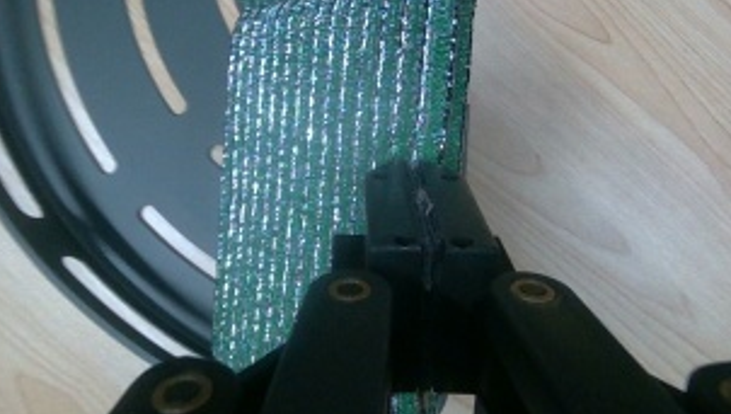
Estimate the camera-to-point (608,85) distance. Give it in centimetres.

Approximately 22.9 cm.

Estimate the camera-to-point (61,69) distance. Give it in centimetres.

Approximately 22.9 cm.

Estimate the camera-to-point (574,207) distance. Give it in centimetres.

Approximately 22.8 cm.

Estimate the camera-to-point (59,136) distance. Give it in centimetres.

Approximately 22.8 cm.

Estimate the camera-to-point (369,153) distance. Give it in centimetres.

Approximately 13.9 cm.

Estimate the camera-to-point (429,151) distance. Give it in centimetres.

Approximately 12.2 cm.

